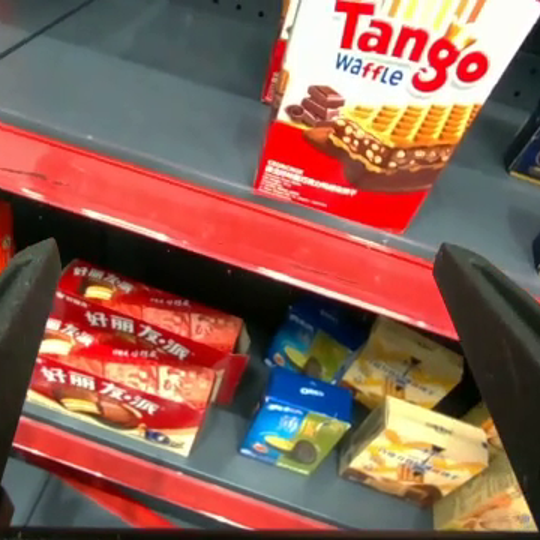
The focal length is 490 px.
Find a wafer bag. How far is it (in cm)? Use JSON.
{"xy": [389, 90], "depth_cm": 24.3}
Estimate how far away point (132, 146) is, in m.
0.30
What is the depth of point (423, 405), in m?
0.67
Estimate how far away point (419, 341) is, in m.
0.61
